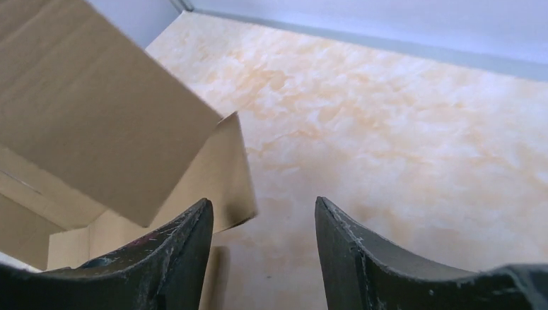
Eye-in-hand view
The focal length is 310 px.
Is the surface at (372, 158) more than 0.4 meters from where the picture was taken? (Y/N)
N
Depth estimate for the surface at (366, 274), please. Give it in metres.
~0.074 meters
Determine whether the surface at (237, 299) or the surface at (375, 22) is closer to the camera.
The surface at (237, 299)
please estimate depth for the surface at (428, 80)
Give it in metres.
~0.273 meters
